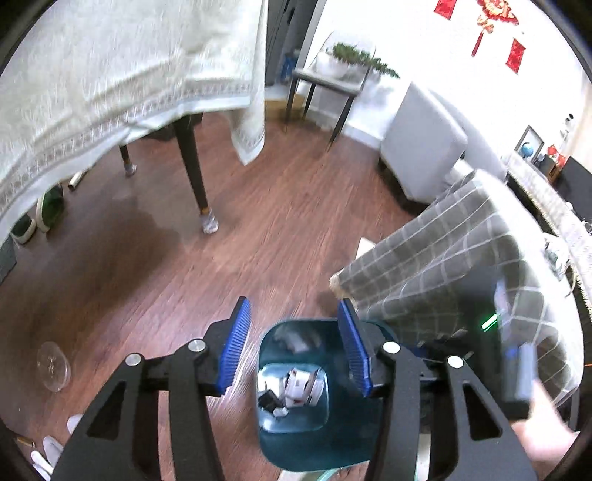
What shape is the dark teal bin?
Rectangular with rounded corners
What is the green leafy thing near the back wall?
It is a potted plant sitting on a chair.
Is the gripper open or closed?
Open
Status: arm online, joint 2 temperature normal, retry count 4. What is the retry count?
4 retries
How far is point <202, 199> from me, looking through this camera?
62.0 centimeters
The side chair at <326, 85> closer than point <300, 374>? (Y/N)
N
